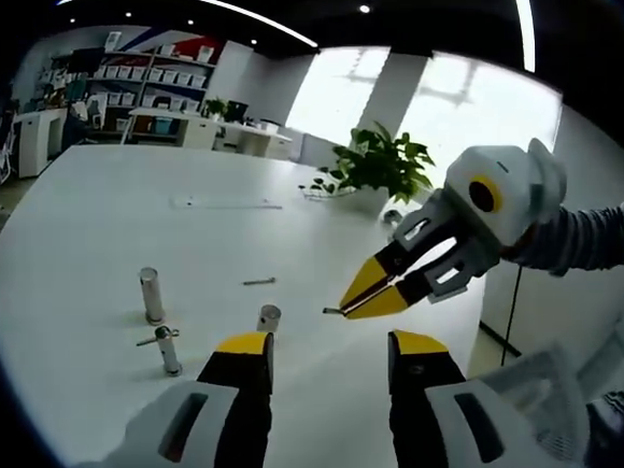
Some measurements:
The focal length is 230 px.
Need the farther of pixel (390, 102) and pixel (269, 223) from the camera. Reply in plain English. Depth comparison of pixel (390, 102) and pixel (269, 223): the farther is pixel (390, 102).
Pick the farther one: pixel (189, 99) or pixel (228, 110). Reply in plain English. Comparing pixel (228, 110) and pixel (189, 99), the more distant object is pixel (189, 99).
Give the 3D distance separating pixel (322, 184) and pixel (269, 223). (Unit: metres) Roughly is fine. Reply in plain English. In the real scene, pixel (322, 184) and pixel (269, 223) are separated by 0.3 meters, point to point.
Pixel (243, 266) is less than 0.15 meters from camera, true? no
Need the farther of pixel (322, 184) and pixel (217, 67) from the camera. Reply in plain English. Of the two, pixel (322, 184) and pixel (217, 67), the farther is pixel (217, 67).
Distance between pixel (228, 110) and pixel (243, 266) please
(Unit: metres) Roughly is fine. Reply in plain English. In the real scene, pixel (228, 110) and pixel (243, 266) are separated by 3.5 meters, point to point.
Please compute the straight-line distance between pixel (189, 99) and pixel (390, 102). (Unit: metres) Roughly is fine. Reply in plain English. A straight line from pixel (189, 99) to pixel (390, 102) would be 3.9 meters long.
